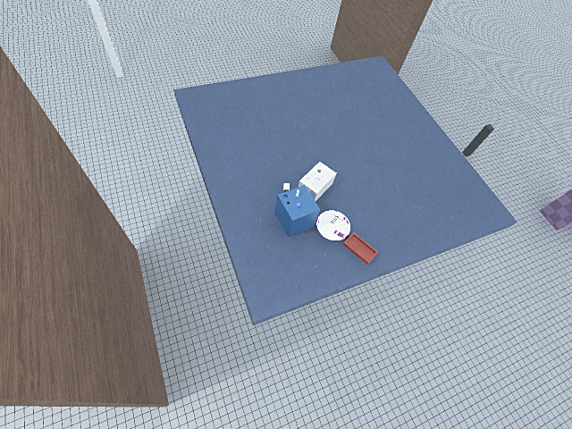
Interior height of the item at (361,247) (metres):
0.008 m
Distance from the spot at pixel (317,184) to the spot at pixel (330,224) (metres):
0.101 m
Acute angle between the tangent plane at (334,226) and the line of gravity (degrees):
90 degrees
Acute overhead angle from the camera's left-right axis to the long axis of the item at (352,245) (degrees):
42 degrees
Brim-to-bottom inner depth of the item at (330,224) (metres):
0.011 m
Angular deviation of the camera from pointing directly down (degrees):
31 degrees
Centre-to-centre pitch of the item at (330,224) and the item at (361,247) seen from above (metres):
0.081 m
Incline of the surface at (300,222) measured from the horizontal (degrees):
89 degrees
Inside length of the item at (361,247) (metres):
0.065 m
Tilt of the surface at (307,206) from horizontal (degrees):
0 degrees
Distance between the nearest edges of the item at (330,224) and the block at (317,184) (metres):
0.038 m
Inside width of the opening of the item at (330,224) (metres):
0.077 m
